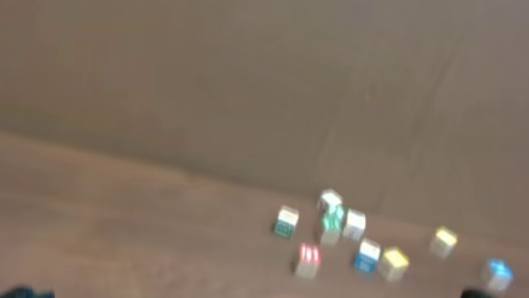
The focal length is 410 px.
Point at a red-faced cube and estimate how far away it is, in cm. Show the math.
Location: (308, 261)
Opposite edges: (307, 244), (307, 277)
Size in the image = 277 − 244 = 33 px
Actual size ≈ 4.6 cm
Distance = focal length × actual size / size in the image = 410 × 4.6 / 33 = 57.2 cm
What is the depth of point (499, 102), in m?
0.651
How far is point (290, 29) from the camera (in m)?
0.615
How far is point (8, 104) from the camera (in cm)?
71.9
